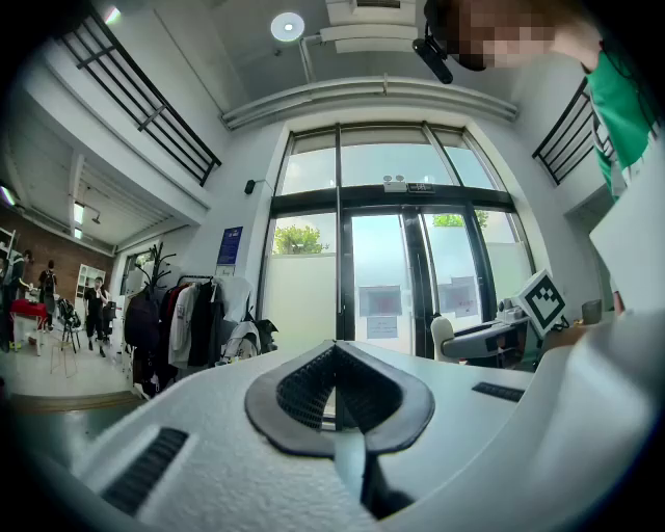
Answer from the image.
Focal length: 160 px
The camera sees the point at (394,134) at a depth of 2230 millimeters.
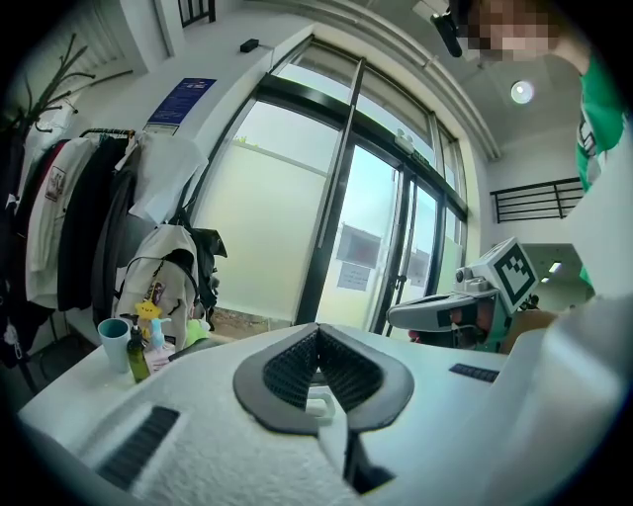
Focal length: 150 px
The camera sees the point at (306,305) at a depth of 1099 millimeters.
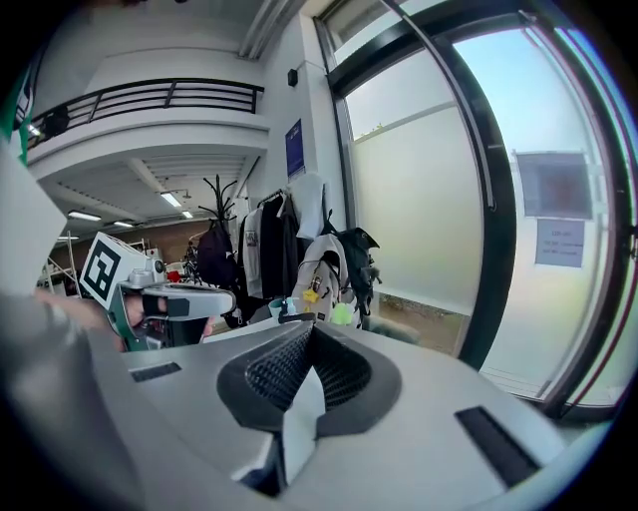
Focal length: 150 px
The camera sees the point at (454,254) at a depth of 669 millimeters.
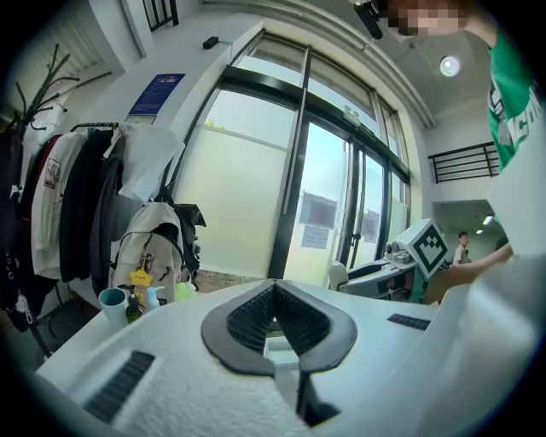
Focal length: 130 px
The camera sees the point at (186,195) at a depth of 951 millimeters.
